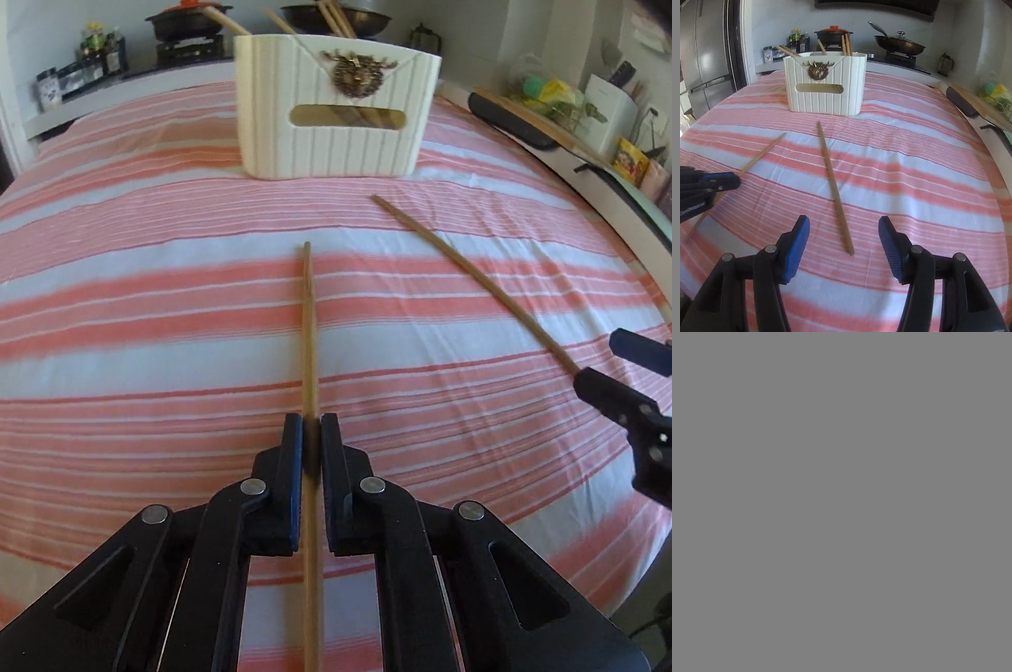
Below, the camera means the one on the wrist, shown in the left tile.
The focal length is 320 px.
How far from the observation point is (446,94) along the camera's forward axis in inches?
23.34

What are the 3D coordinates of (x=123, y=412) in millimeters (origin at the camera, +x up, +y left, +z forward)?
(-34, 93, 115)

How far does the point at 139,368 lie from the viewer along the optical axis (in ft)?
0.425

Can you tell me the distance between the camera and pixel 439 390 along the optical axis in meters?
0.144

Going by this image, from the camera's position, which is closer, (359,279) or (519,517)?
(519,517)

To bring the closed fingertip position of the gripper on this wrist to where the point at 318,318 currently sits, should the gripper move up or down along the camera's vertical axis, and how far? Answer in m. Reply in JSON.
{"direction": "up", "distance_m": 0.046}

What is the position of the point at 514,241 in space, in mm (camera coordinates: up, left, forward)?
(82, -155, 237)

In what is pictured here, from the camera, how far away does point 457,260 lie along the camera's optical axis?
8.01 inches

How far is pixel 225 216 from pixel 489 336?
18.7 centimetres

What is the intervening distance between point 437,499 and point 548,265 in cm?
22.1

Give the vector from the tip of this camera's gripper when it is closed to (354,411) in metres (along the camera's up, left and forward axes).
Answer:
(0.005, -0.020, 0.004)

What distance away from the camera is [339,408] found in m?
0.133

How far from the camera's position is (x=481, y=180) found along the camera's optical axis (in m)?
0.301

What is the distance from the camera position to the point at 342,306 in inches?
6.53

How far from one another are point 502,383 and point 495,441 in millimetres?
34

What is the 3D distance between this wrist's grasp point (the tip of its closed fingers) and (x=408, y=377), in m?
0.052

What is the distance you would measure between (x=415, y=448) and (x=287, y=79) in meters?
0.239

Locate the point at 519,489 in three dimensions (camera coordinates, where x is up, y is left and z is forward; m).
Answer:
(-0.070, -0.088, 0.119)

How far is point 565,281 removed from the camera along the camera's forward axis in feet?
0.718

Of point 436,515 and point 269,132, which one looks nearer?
point 436,515

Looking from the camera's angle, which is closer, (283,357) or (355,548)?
(355,548)

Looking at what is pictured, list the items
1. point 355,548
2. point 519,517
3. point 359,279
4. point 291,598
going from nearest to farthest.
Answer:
point 355,548
point 291,598
point 519,517
point 359,279

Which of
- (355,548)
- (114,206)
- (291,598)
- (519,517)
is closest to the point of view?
(355,548)

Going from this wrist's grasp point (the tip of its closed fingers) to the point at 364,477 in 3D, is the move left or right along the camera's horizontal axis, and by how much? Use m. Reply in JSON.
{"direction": "right", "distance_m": 0.020}

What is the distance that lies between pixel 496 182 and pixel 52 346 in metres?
0.432

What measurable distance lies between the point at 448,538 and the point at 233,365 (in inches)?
4.39

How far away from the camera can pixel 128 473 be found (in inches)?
3.97
